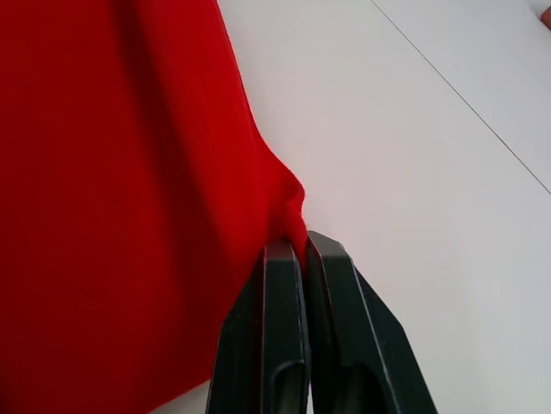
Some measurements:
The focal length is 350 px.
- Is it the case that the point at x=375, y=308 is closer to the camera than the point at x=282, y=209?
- yes
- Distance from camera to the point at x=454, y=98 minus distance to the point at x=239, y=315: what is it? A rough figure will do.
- 19 cm
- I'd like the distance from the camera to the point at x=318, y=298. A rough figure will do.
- 7 cm
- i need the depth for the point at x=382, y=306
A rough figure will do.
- 6 cm
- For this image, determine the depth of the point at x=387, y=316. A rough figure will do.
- 6 cm
